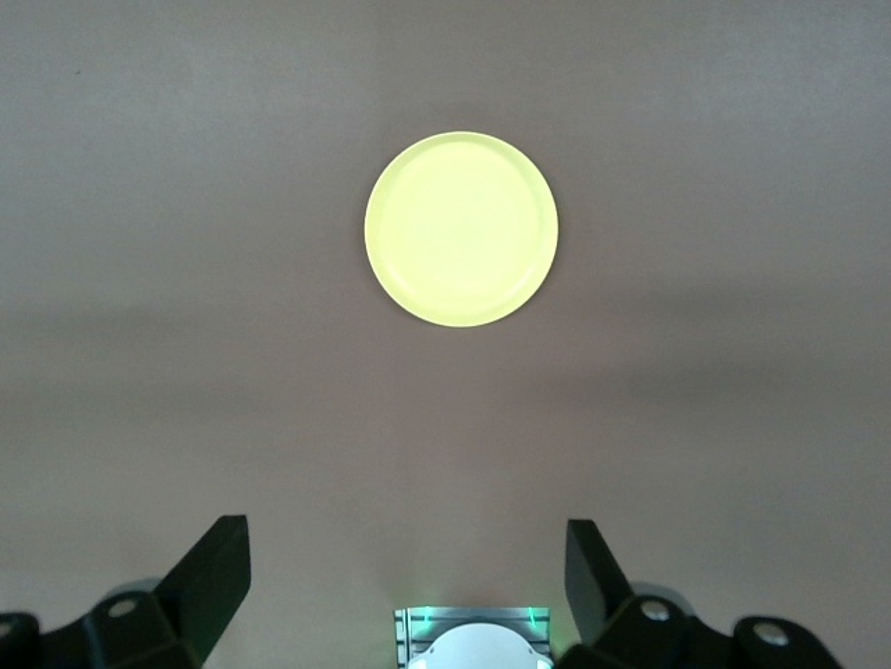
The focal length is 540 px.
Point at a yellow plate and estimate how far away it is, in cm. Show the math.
Pixel: (462, 212)
Edge pixels: (365, 229), (557, 229)
Apparent size = 557 - 365 = 192 px
True size: about 18.4 cm
Distance = focal length * true size / apparent size = 540 * 18.4 / 192 = 51.8 cm
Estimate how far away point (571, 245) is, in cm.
52.9
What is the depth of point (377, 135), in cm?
50.6
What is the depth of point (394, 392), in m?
0.575
